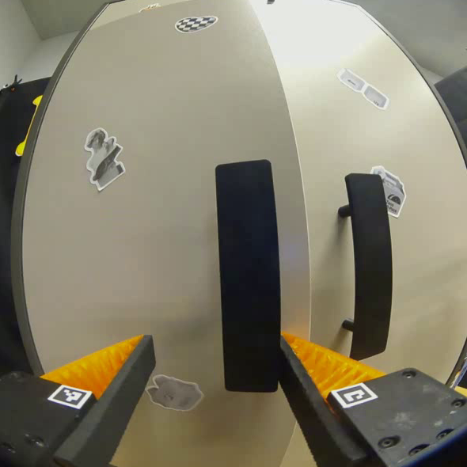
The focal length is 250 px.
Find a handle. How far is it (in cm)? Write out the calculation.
Location: (247, 208)
Opposite edges: (220, 278), (279, 275)
Size in the image = √((279 - 220)² + (278 - 275)²) = 59 px
Physical size ≈ 2.8 cm
Depth = focal length · physical size / size in the image = 250 · 2.8 / 59 = 11.9 cm
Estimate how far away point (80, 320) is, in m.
0.18
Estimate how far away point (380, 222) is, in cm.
12.6
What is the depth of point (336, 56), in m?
0.22
